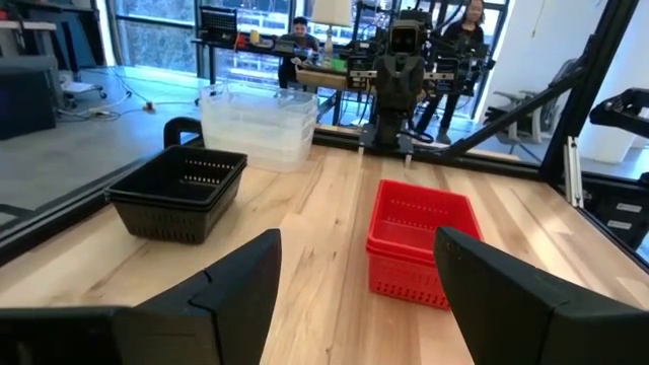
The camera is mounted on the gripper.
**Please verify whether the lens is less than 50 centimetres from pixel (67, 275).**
Yes.

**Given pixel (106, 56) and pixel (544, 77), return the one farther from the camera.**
pixel (106, 56)

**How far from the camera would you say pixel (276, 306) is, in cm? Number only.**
31.6

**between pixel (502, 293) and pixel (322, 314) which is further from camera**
pixel (322, 314)

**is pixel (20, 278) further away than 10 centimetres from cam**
Yes.

